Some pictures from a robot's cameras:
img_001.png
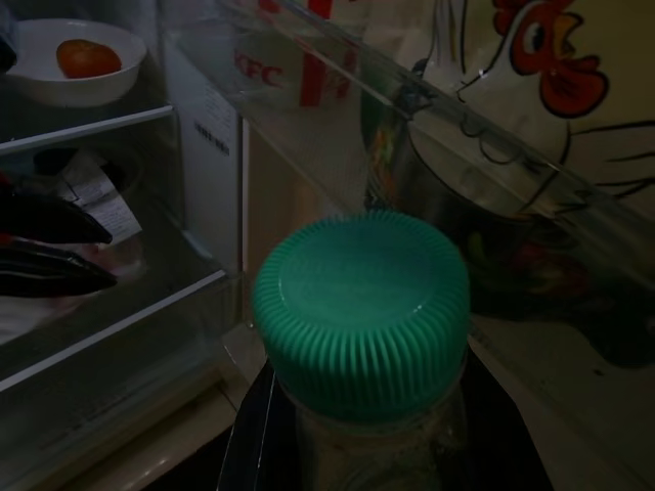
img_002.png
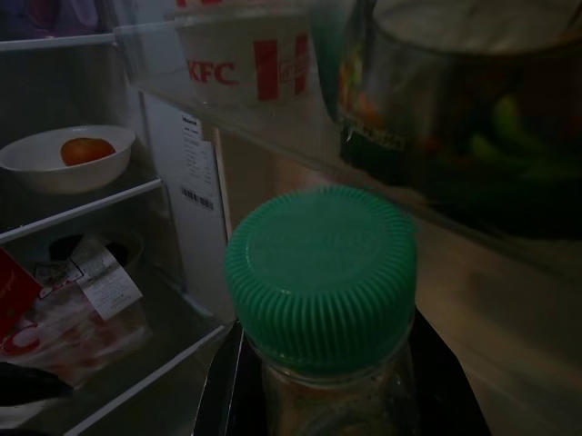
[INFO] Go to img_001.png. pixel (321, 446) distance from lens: 65 mm
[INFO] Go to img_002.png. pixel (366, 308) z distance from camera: 54 mm
